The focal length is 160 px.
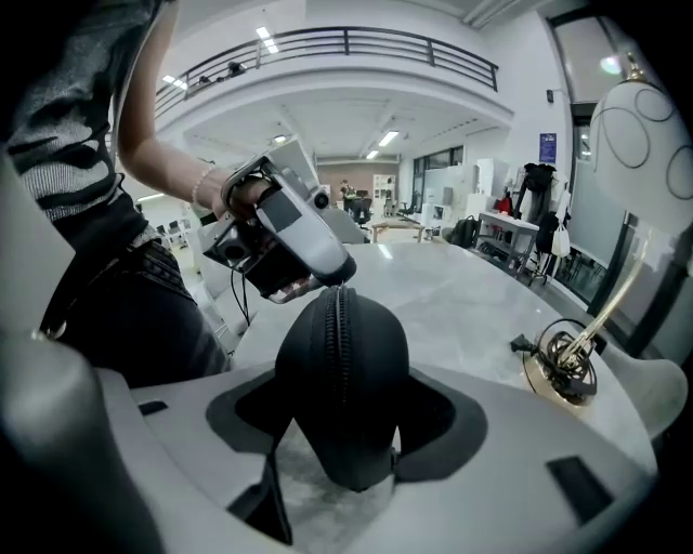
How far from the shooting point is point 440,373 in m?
0.074

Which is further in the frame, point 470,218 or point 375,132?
point 375,132

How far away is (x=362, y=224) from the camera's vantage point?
4078mm

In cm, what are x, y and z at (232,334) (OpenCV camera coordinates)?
(-63.2, 30.0, 78.2)

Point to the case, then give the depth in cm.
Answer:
[341, 358], 7.6 cm

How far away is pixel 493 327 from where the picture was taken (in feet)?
0.728

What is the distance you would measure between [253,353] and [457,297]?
1.284 ft

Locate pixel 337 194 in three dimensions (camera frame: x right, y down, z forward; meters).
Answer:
(-0.251, -2.611, 4.561)

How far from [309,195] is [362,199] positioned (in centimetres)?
407.3

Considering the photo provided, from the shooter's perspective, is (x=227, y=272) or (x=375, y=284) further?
(x=227, y=272)

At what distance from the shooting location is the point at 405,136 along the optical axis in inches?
122.39

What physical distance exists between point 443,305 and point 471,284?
0.457 ft

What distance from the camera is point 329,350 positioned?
7.8 cm

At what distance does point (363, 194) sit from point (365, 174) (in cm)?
116.4

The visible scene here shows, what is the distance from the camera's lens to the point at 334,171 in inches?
169.19

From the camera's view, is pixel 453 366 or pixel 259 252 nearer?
pixel 259 252

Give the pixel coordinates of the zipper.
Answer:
(343, 326)

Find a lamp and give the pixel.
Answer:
(639, 131)

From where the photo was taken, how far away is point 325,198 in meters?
0.171

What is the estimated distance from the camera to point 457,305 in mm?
281
